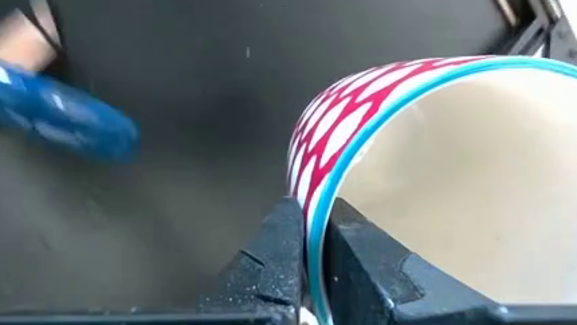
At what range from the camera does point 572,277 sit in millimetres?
120

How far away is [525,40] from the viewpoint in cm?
34.7

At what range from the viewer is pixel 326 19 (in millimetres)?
283

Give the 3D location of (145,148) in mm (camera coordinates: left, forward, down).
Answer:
(81, 245, -8)

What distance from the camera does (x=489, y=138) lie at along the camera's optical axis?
5.43 inches

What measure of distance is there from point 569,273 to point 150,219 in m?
0.204

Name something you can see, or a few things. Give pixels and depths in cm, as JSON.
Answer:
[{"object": "red-and-white patterned mug", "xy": [483, 198], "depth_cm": 14.1}]

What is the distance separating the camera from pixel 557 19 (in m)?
0.358

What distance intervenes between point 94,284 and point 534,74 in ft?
0.770

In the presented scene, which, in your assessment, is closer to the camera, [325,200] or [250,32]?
[325,200]

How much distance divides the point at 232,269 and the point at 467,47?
32.4cm

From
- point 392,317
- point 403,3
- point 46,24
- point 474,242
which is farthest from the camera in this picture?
point 403,3

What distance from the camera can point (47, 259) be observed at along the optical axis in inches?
9.10

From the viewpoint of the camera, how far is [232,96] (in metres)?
0.263

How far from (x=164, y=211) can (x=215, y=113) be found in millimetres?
65

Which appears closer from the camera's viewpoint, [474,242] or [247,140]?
[474,242]

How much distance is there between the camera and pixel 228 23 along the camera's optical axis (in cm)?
25.6

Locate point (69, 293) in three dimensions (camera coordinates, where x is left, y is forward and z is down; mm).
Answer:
(120, 238, 72)
